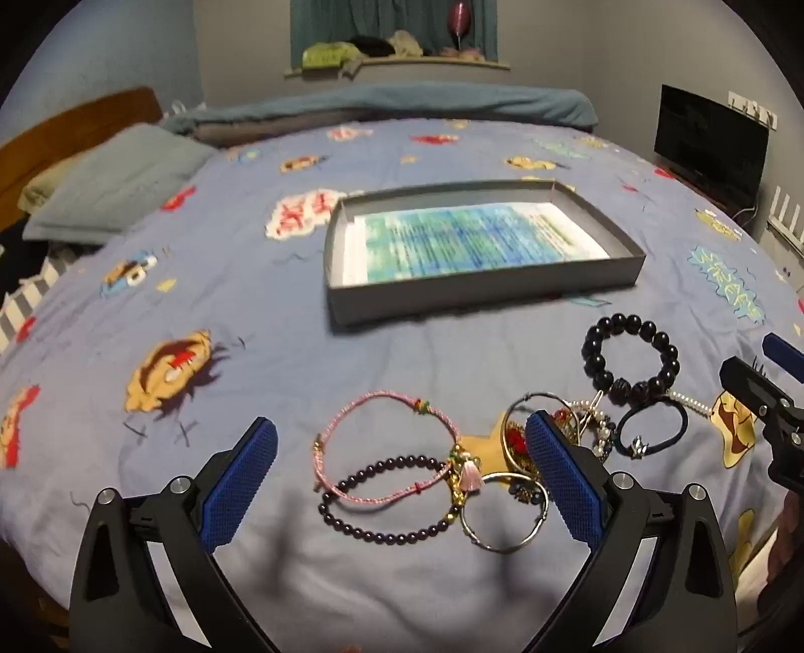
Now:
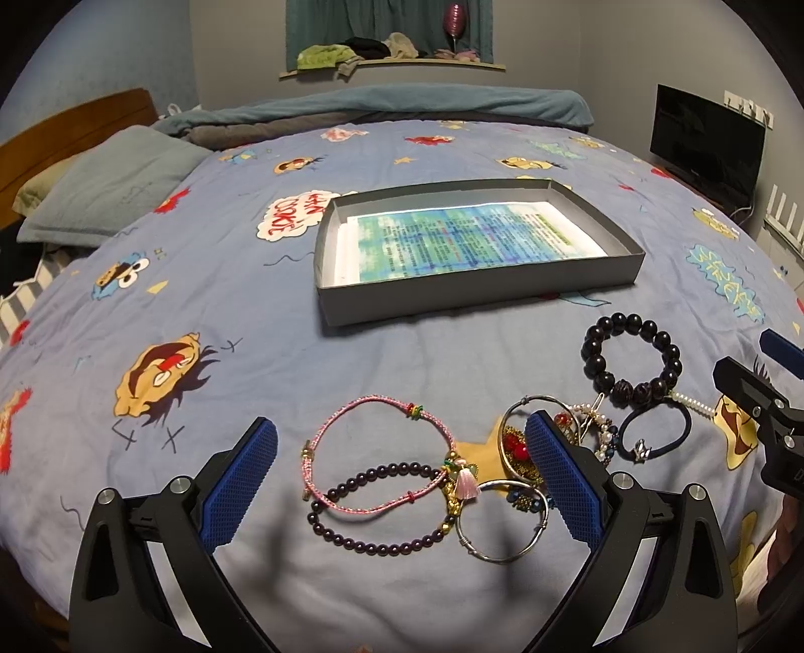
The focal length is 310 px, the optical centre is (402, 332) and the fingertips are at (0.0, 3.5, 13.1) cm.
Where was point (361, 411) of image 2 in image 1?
[371, 406]
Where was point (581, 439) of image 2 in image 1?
[580, 434]
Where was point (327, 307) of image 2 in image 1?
[336, 306]
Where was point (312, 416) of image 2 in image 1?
[323, 410]
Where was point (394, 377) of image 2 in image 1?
[402, 374]
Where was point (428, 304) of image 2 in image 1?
[435, 303]
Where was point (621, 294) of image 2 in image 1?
[622, 294]
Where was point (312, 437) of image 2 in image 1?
[323, 430]
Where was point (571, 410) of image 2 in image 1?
[571, 407]
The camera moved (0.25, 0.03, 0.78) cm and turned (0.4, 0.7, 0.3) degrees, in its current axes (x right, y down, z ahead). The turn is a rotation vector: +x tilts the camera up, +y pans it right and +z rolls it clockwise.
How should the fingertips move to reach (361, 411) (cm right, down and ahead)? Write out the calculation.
Same point in image 1: (371, 406)
Lens distortion: small
Without the rotation = (371, 406) rotated by (-0.4, -0.7, -0.3) degrees = (368, 409)
Disparity in x = 368 - 361 = 7 px, too small to triangulate
Depth by eye ≈ 17.6 cm
Right of the camera = (x - centre x) · depth / focal length = (361 - 402) · 17.6 / 310 = -2.3 cm
Down from the camera = (y - centre y) · depth / focal length = (411 - 332) · 17.6 / 310 = 4.5 cm
From the fingertips = (right, down, depth) - fingertips = (-2.3, 4.5, 17.6) - (0.0, 3.5, 13.1) = (-2.3, 1.0, 4.5) cm
Between the fingers? no
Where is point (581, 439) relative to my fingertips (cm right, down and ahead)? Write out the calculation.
Same point in image 1: (580, 434)
Lens distortion: too large to triangulate
Depth by eye ≈ 14.5 cm
Right of the camera ≈ 10.0 cm
Down from the camera ≈ 6.0 cm
From the fingertips = (right, down, depth) - fingertips = (10.0, 6.0, 14.5) - (0.0, 3.5, 13.1) = (10.0, 2.5, 1.4) cm
Between the fingers? no
